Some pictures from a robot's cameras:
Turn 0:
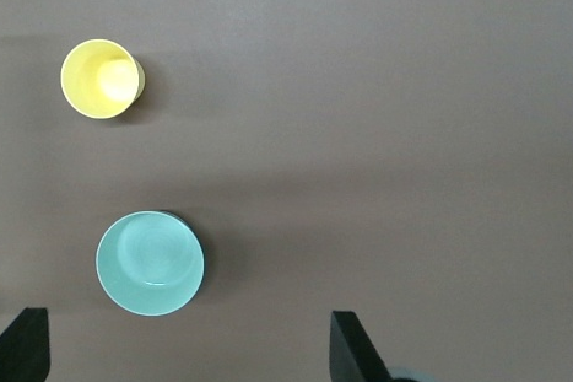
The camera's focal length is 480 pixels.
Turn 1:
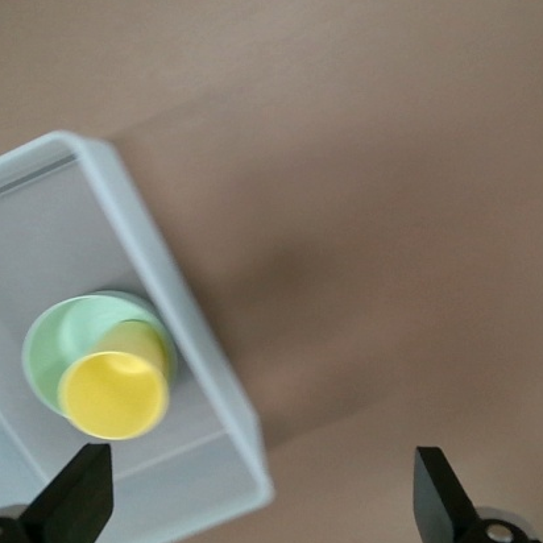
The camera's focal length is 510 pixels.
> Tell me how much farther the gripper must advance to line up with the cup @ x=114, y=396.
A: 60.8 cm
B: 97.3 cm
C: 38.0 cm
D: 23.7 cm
D
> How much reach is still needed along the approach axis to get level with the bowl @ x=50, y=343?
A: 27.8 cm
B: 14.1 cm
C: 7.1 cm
A
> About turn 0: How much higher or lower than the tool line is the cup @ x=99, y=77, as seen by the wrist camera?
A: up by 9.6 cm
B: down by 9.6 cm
A
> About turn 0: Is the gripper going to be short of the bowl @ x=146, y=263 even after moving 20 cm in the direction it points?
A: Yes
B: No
A
